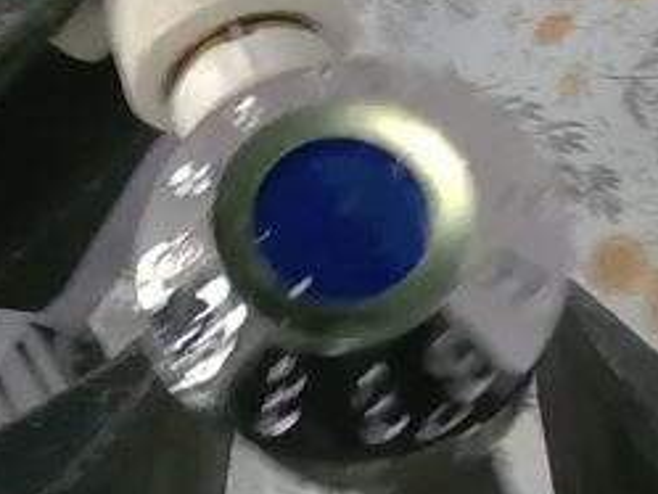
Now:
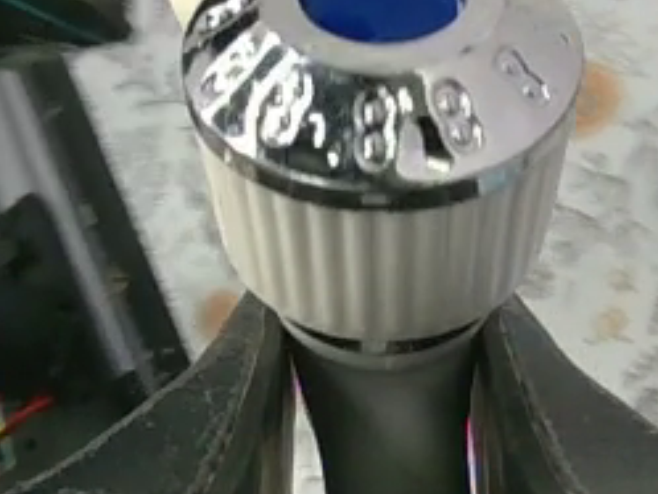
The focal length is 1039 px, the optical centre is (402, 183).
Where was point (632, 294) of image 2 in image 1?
out of view
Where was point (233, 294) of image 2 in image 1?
out of view
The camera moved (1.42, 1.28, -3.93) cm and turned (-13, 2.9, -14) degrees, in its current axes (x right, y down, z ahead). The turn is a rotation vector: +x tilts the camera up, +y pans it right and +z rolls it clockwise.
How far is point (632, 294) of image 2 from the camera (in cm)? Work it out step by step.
Match in image 1: out of view, so can't triangulate
Estimated depth ≈ 42.9 cm
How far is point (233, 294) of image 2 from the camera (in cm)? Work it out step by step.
Match in image 1: out of view, so can't triangulate
Estimated depth ≈ 53.0 cm
